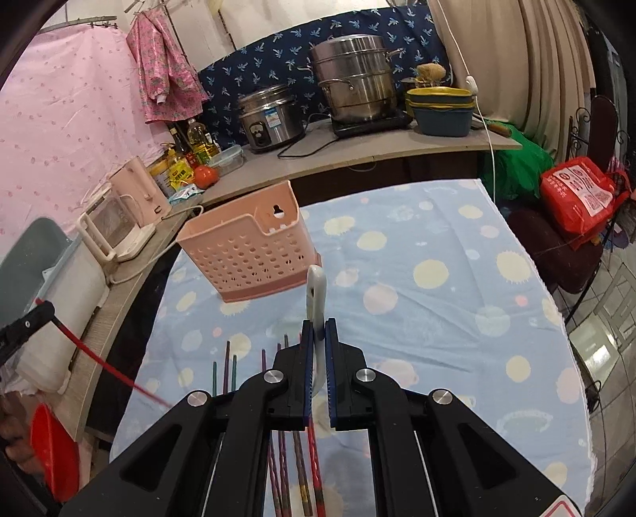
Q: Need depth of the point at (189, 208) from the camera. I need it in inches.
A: 25.7
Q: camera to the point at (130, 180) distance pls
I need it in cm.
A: 56.7
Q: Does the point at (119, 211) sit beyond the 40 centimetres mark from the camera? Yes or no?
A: yes
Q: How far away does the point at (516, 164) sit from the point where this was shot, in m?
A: 0.597
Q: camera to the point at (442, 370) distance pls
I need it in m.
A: 0.229
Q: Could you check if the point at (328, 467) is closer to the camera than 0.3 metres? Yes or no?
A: yes
